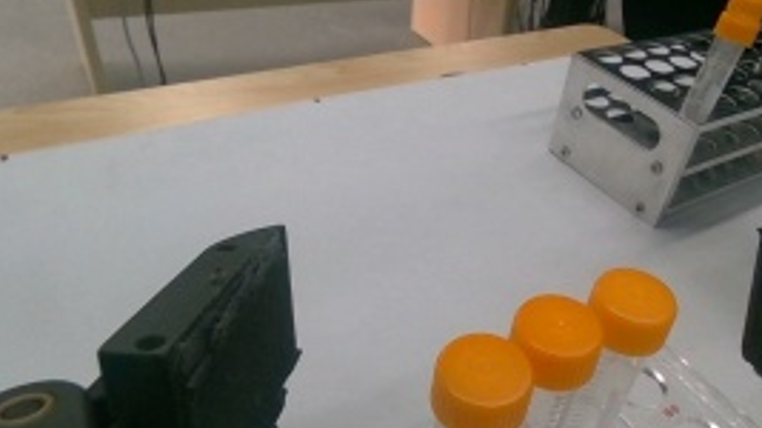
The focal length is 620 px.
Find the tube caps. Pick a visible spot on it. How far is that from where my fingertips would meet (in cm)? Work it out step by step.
Where the fingertips would meet: pixel (510, 264), depth ≈ 11.2 cm
Tube caps: pixel (557, 340), depth ≈ 13.5 cm
Ahead = object depth - fingertip depth = 13.5 - 11.2 = 2.3 cm
Right of the fingertips ≈ 1.2 cm
Down from the fingertips ≈ 1.7 cm
Distance = sqrt(ahead^2 + right^2 + down^2) = sqrt(2.3^2 + 1.2^2 + 1.7^2) = 3.1 cm
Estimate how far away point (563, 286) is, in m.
0.334
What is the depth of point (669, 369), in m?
0.201
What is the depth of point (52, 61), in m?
1.914
